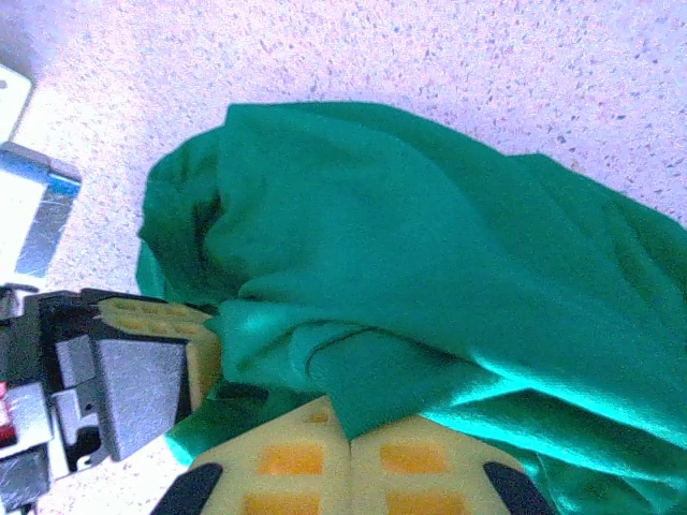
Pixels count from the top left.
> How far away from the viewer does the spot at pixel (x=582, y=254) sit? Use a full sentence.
The range from the camera to the spot at pixel (x=582, y=254) is 16.8 centimetres.
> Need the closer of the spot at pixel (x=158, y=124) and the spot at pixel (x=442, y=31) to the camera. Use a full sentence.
Looking at the spot at pixel (x=158, y=124) and the spot at pixel (x=442, y=31), what sits nearer the lens is the spot at pixel (x=442, y=31).
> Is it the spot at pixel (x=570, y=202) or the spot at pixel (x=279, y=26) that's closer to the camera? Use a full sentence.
The nearer to the camera, of the spot at pixel (x=570, y=202) and the spot at pixel (x=279, y=26), is the spot at pixel (x=570, y=202).
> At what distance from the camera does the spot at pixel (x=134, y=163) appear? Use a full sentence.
As far as I can tell, the spot at pixel (x=134, y=163) is 32.6 centimetres from the camera.
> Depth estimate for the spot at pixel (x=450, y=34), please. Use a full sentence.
From the viewpoint of this photo, the spot at pixel (x=450, y=34) is 24.6 centimetres away.
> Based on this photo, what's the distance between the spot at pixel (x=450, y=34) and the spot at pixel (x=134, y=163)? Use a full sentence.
Going straight from the spot at pixel (x=450, y=34) to the spot at pixel (x=134, y=163) covers 24.7 centimetres.
